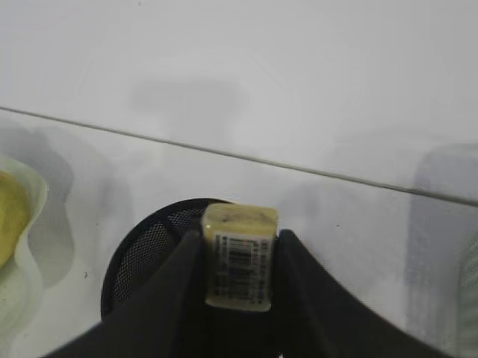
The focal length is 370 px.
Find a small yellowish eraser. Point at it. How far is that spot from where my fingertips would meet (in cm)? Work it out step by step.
Where the fingertips would meet: at (236, 241), depth ≈ 12.1 cm
Small yellowish eraser: at (240, 256), depth ≈ 10.9 cm
Forward = object depth - fingertip depth = 10.9 - 12.1 = -1.2 cm
Right of the fingertips ≈ 0.1 cm
Down from the fingertips ≈ 0.2 cm
Straight-line distance = √(forward² + right² + down²) = √((-1.2)² + 0.1² + 0.2²) = 1.2 cm
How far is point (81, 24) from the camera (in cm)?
36.9
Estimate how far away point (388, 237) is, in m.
0.269
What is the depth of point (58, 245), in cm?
27.1
